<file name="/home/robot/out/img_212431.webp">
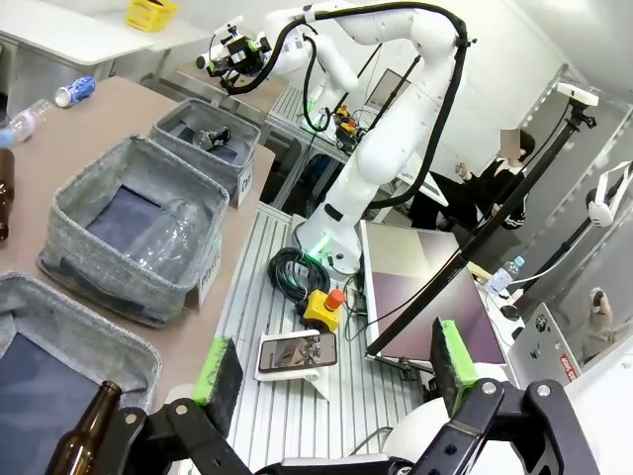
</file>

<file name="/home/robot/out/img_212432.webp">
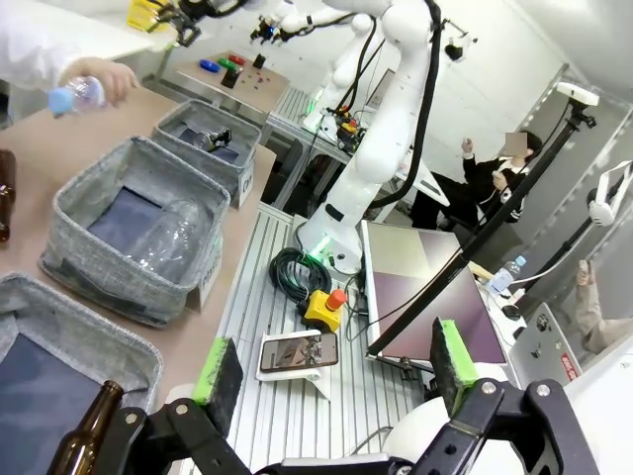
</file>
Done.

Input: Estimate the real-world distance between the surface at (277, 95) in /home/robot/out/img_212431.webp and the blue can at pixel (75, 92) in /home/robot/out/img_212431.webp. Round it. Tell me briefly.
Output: It comes to 1.53 meters.
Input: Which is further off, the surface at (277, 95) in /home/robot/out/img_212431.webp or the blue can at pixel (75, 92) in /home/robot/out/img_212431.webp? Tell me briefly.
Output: The surface at (277, 95) in /home/robot/out/img_212431.webp is deeper.
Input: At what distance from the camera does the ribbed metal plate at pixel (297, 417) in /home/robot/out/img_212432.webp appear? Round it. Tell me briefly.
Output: Maybe 0.61 meters.
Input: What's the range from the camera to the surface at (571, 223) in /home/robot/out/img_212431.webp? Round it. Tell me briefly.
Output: 2.24 meters, roughly.
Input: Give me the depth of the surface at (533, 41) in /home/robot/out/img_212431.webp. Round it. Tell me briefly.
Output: 2.50 meters, roughly.
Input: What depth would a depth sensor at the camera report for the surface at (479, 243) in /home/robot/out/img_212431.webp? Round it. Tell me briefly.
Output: Close to 0.52 meters.
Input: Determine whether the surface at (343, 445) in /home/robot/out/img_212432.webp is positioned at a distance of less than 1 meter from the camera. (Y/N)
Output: Y
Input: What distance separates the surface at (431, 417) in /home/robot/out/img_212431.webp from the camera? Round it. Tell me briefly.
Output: Looks like 0.28 meters.
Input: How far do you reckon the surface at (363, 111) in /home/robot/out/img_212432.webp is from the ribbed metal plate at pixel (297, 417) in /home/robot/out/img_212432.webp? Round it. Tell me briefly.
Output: Close to 2.33 meters.
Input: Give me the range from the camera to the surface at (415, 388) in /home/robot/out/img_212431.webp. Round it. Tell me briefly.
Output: Roughly 0.82 meters.
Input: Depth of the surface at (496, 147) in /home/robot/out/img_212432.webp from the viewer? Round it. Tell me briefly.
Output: About 3.19 meters from the camera.
